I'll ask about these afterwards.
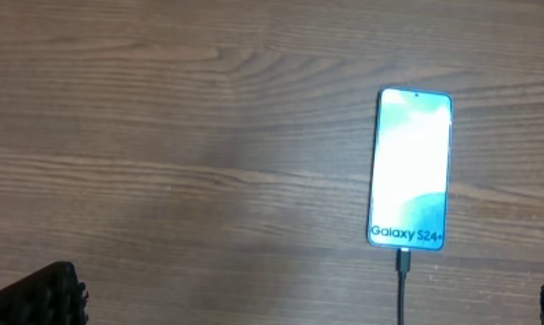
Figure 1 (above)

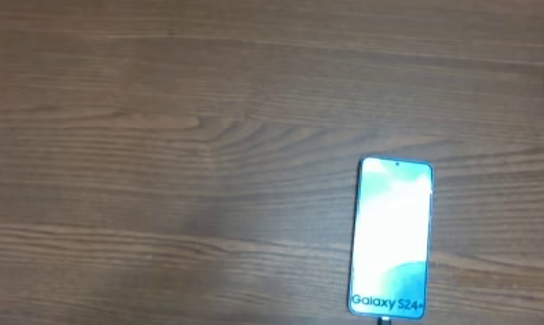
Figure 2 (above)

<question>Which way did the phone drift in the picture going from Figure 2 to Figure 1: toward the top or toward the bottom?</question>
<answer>toward the top</answer>
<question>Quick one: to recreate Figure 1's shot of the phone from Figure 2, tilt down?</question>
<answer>yes</answer>
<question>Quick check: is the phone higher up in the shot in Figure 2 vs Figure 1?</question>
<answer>no</answer>
